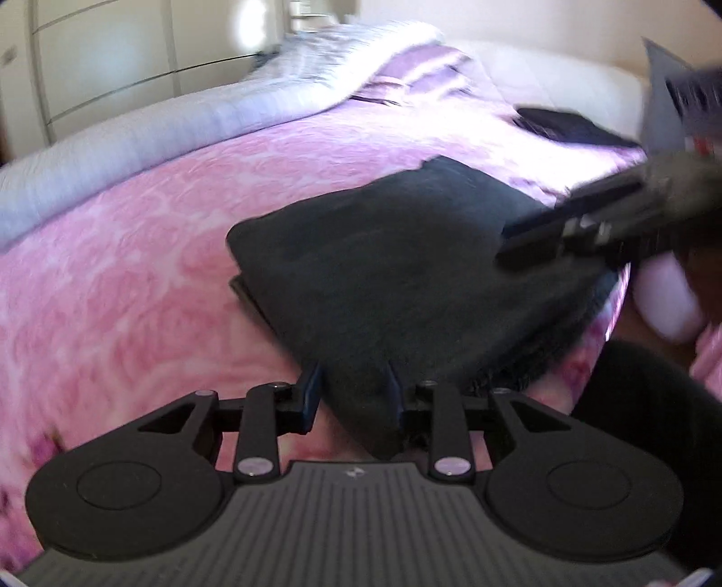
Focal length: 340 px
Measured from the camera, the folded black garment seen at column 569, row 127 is 635 mm away.
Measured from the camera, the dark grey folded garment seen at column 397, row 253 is 219 mm away.
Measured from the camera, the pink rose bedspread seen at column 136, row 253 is 347 mm away.
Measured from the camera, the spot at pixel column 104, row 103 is 1128 mm away.
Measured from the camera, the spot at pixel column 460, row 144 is 593 mm away.
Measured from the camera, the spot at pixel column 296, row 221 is 251 mm away.
